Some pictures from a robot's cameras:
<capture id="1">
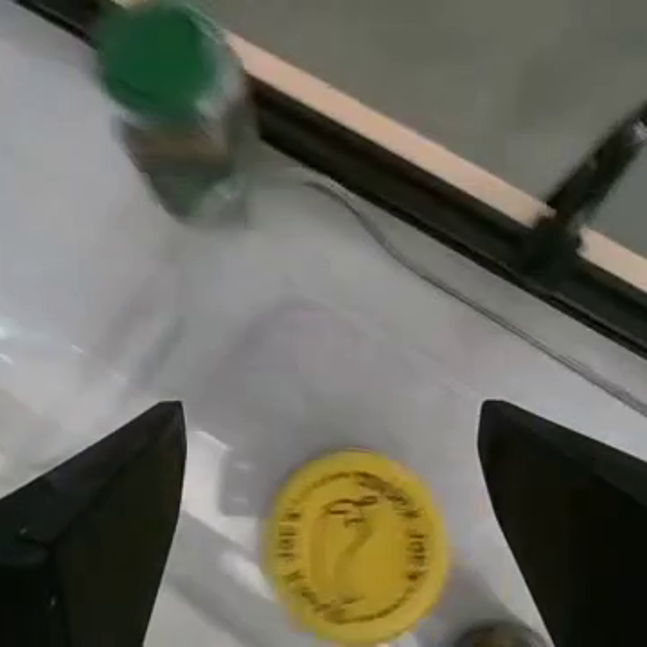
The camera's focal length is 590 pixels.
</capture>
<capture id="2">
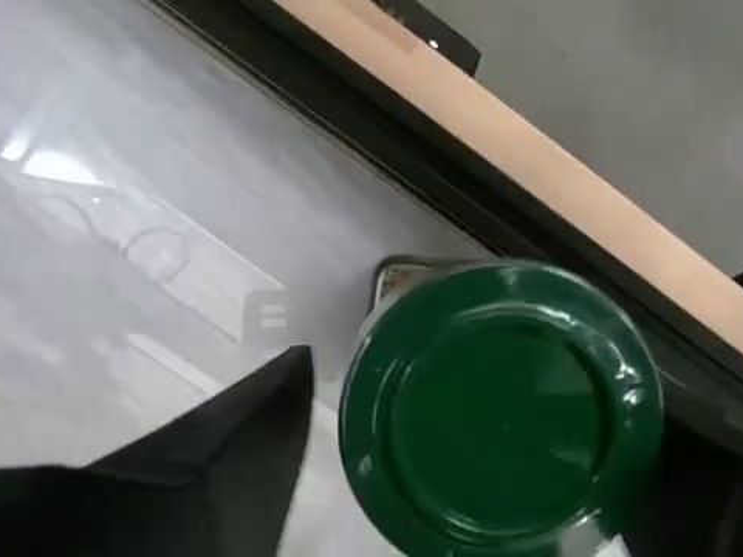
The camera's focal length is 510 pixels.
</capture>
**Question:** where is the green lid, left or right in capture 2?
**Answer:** right

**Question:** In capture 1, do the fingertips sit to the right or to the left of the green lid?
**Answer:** right

